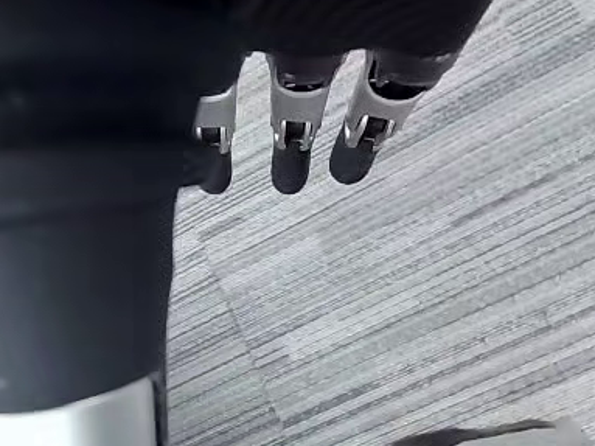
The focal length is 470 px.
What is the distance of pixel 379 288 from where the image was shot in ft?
2.04

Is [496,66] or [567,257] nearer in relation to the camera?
[567,257]

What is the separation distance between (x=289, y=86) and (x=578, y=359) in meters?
0.56

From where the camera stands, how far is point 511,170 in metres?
0.65

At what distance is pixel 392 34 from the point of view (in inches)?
3.16

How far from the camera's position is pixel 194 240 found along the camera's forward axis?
0.69 m

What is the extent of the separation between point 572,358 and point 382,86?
0.55 metres

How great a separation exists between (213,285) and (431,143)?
34.9cm

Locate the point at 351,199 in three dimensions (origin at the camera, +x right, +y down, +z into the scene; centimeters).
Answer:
(7.1, -2.9, 67.4)

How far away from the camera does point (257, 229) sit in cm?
68.1

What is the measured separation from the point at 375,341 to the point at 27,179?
591 millimetres

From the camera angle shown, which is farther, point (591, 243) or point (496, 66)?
point (496, 66)

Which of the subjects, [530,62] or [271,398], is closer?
[271,398]

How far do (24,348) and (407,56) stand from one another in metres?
0.08

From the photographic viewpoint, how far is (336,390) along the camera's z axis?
22.87 inches

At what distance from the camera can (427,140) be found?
68.6 cm

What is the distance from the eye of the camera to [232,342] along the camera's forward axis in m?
0.62

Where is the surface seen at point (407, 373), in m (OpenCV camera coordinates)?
(0.133, 0.183, 0.578)

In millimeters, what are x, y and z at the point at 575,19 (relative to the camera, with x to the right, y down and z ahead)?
(356, -260, 719)

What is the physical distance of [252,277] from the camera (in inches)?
25.73

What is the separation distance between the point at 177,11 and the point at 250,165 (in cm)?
67.6
